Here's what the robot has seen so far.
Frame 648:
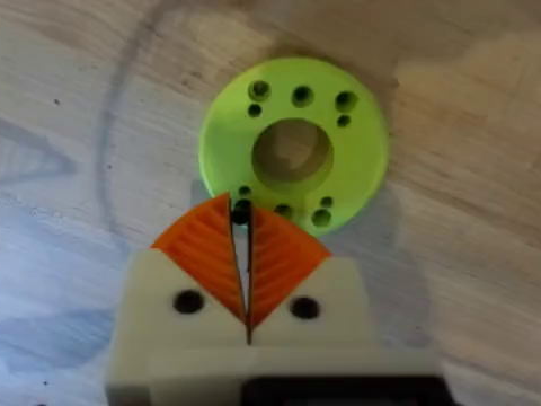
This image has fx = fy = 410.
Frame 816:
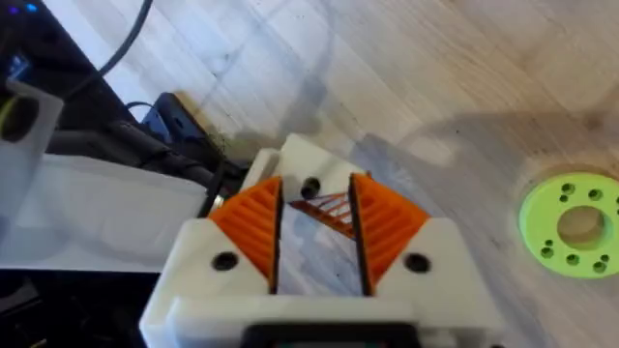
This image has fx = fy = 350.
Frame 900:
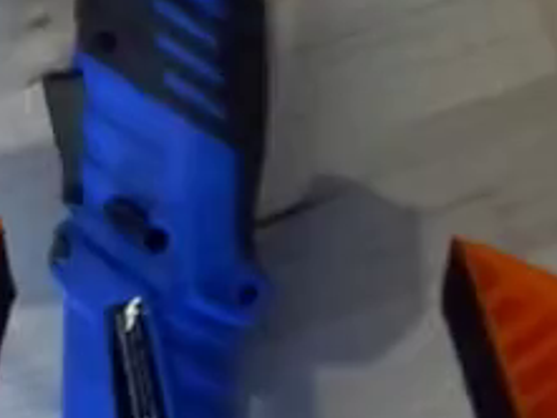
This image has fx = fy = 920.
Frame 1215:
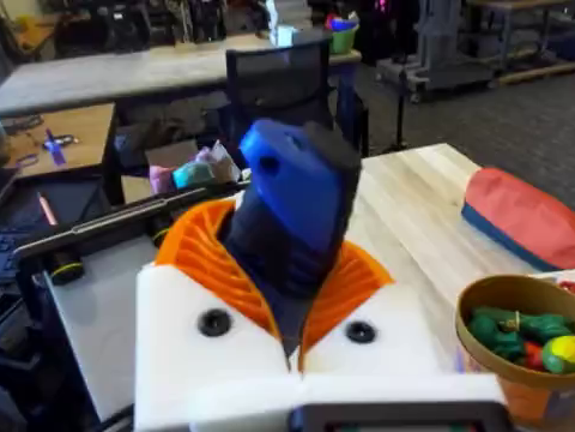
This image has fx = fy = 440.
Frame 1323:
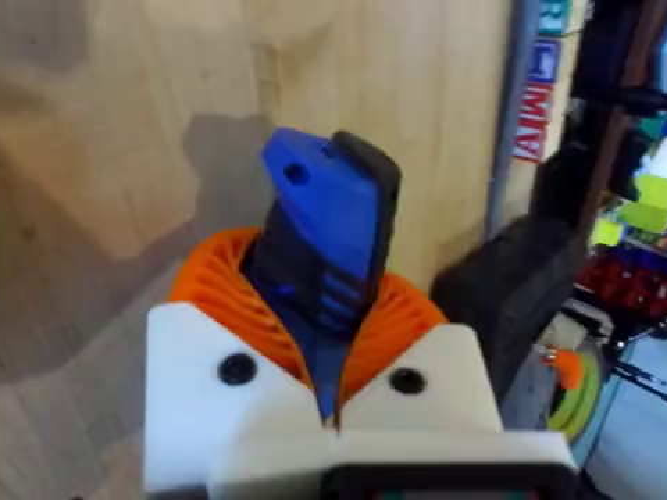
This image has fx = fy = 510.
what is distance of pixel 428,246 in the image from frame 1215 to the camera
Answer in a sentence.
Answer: That's 715 millimeters.
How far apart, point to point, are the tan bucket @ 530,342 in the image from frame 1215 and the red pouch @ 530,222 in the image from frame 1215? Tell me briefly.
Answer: roughly 245 millimeters
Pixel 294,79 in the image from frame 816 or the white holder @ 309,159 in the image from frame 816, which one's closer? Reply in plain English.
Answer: Going with the white holder @ 309,159 in the image from frame 816.
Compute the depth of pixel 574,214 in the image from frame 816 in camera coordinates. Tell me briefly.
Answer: 307 millimeters or so.
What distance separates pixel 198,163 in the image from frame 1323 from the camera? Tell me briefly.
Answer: Around 183 millimeters.
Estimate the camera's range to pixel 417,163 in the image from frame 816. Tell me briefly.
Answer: Roughly 351 millimeters from the viewpoint.
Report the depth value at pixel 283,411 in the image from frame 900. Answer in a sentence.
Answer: I'd estimate 274 millimeters.
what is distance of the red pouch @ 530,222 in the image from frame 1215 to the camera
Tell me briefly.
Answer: Estimated at 649 millimeters.
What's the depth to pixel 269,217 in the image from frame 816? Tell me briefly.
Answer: Roughly 144 millimeters.
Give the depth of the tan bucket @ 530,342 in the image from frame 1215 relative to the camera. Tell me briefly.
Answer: Roughly 466 millimeters.
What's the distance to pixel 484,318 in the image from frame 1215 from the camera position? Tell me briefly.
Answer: 470 millimeters.
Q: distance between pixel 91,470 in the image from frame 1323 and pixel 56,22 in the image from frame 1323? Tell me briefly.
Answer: Somewhere around 161 millimeters.
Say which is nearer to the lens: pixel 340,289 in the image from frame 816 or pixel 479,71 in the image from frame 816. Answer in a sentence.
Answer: Pixel 479,71 in the image from frame 816 is the nearer one.
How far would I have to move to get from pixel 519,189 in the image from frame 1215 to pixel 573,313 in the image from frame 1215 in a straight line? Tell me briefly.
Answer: About 258 millimeters, straight-line.
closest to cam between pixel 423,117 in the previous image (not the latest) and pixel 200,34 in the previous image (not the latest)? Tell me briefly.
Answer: Pixel 200,34 in the previous image (not the latest), it seems.
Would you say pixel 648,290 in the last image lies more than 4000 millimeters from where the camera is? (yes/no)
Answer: No
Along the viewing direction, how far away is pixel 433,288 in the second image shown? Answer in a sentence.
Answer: Pixel 433,288 in the second image shown sits about 110 millimeters away.
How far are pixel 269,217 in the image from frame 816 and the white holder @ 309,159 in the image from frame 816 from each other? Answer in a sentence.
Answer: That's roughly 68 millimeters.
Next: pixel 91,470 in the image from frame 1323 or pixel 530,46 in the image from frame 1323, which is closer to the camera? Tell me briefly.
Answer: Pixel 91,470 in the image from frame 1323, it seems.
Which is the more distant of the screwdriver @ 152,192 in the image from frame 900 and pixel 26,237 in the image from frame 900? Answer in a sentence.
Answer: That would be pixel 26,237 in the image from frame 900.
